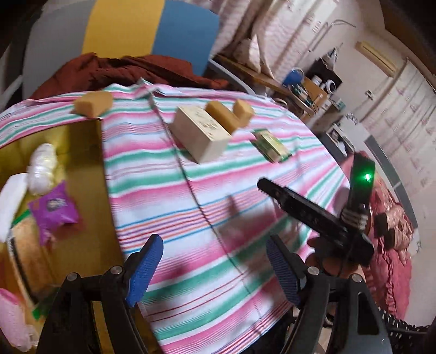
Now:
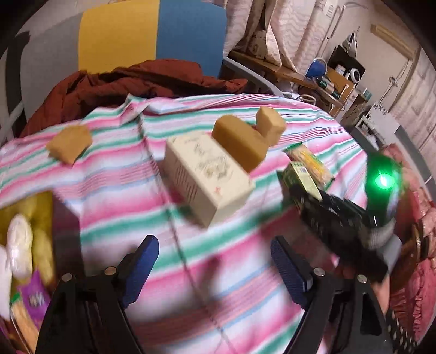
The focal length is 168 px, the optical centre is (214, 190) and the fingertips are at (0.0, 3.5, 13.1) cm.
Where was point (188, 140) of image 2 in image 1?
[190, 108]
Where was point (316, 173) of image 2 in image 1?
[276, 147]
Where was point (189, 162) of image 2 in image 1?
[193, 119]
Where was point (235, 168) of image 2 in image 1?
[220, 127]
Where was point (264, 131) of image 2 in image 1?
[238, 115]
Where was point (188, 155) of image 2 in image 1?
[191, 115]
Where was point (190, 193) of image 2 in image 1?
[190, 141]
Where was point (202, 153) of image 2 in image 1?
[200, 116]
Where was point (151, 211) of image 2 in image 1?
[163, 149]
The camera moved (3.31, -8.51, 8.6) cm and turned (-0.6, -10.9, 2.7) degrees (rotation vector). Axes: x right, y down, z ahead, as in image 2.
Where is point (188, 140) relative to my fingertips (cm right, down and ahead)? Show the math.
In image 1: (190, 108)
Lens distortion: too large to triangulate
Estimated depth: about 17.6 cm
Right of the camera: about -2.8 cm
Down from the camera: about -5.5 cm
From the fingertips = (right, down, depth) - fingertips = (-2.8, -5.5, 17.6) - (0.0, 3.5, 13.1) = (-2.8, -9.0, 4.5) cm
Between the fingers? no
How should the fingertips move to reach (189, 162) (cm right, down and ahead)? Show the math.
In image 1: (193, 119)
Lens distortion: too large to triangulate
Estimated depth: about 15.8 cm
Right of the camera = (x - centre x) * depth / focal length = (189 - 214) * 15.8 / 168 = -2.4 cm
Down from the camera = (y - centre y) * depth / focal length = (162 - 190) * 15.8 / 168 = -2.6 cm
From the fingertips = (right, down, depth) - fingertips = (-2.4, -2.6, 15.8) - (0.0, 3.5, 13.1) = (-2.4, -6.1, 2.7) cm
Between the fingers? no
